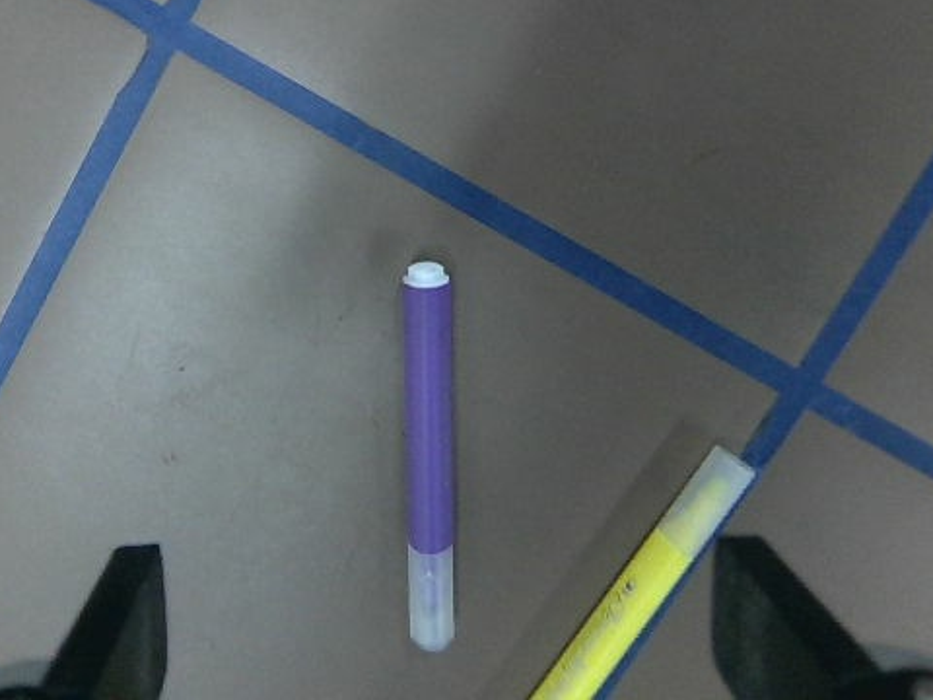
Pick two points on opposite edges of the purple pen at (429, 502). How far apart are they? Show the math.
Real size ≈ 13.8 cm
Opposite edges: (427, 263), (431, 650)
Apparent size = √((431 − 427)² + (650 − 263)²) = 387 px
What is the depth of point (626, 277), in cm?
30.0
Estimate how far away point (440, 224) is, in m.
0.299
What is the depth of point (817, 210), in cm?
29.5
